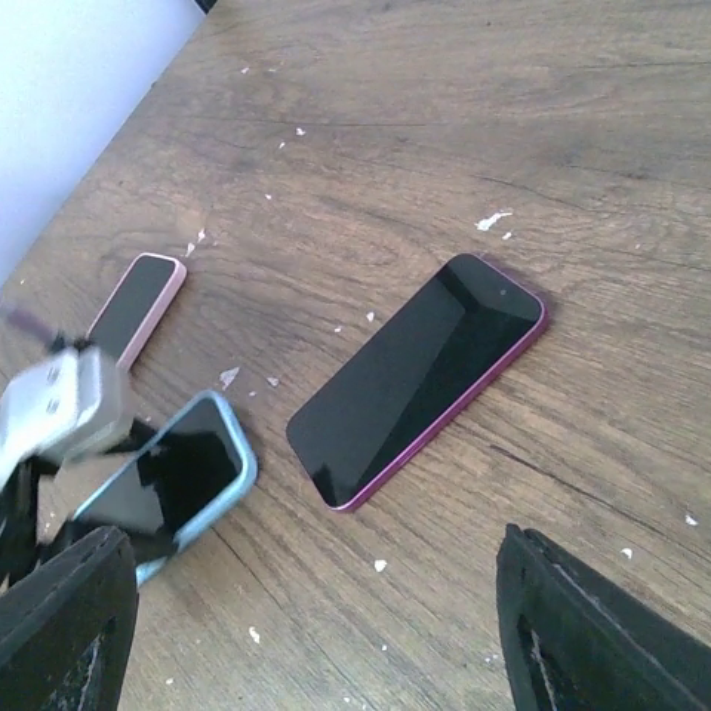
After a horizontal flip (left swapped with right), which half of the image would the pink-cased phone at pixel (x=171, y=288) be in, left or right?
Right.
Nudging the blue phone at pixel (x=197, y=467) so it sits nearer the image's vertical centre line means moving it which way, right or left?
Right.
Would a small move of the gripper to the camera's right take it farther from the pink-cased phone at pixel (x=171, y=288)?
Yes.
